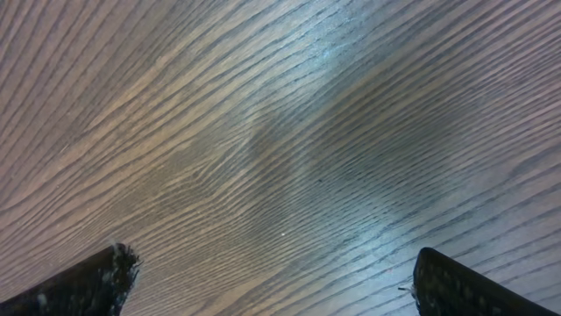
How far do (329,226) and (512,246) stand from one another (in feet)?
0.350

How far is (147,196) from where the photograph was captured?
217mm

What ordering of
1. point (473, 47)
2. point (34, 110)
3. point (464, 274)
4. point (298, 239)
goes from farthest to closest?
point (34, 110)
point (298, 239)
point (473, 47)
point (464, 274)

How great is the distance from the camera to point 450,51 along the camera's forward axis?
14.6 centimetres

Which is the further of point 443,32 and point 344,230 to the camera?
point 344,230

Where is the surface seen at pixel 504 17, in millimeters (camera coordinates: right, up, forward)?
(110, 68, 137)

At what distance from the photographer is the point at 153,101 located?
0.193 meters

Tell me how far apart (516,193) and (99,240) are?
30.4 centimetres

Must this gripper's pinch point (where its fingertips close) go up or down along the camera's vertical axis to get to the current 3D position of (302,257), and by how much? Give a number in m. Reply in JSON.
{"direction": "down", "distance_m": 0.036}

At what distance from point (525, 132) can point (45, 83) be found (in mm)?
313

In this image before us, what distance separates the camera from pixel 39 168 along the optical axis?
0.771 feet

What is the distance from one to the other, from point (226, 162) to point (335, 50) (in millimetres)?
99

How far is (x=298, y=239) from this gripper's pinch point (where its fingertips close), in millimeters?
106

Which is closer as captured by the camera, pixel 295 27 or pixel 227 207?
pixel 295 27

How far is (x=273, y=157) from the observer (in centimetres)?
18.5

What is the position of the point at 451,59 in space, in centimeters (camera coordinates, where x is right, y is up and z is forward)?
(9.0, 5.1, 14.7)

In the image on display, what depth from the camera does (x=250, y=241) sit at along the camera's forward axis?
0.207m

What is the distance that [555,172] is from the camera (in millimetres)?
150

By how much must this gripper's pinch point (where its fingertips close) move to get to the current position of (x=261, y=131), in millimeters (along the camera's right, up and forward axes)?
(-10, 51, 87)

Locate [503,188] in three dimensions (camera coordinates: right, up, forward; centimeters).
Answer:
(12.7, -1.8, 15.8)

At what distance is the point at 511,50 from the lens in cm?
14.0

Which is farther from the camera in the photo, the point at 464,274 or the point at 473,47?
the point at 473,47

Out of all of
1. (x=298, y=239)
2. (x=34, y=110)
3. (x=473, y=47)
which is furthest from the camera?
(x=34, y=110)

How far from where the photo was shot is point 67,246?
254mm

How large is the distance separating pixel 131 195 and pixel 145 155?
38mm

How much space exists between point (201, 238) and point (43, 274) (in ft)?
0.607

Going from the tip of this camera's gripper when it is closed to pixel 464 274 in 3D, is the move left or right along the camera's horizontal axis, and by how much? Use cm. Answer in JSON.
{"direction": "right", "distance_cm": 4.9}
